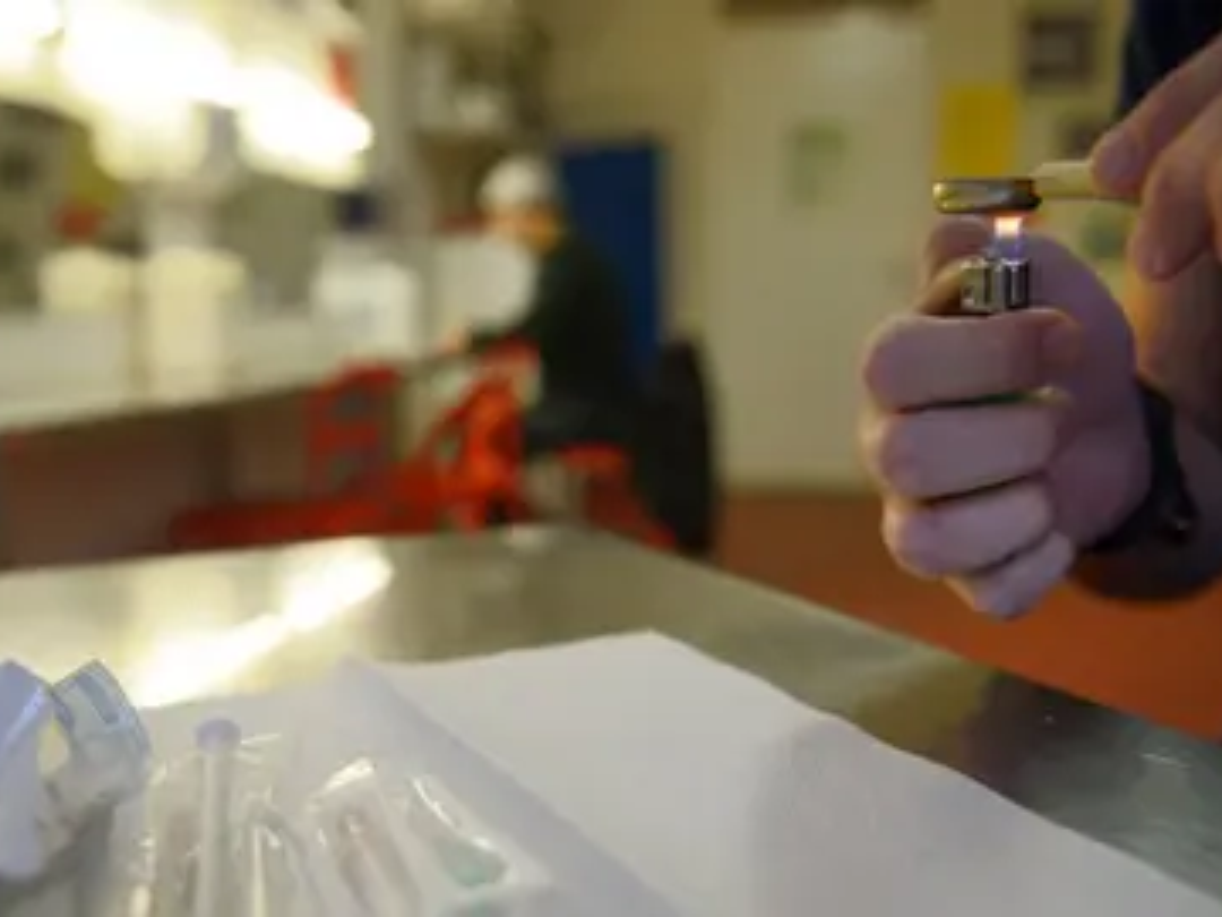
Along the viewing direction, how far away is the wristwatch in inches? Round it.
29
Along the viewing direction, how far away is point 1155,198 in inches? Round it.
25
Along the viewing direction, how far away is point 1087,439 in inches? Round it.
28
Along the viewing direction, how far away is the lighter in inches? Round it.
25
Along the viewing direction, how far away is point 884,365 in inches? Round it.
26
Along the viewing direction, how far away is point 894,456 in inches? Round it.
26
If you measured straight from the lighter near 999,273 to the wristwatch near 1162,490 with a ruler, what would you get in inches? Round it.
5
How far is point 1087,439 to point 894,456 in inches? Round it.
3
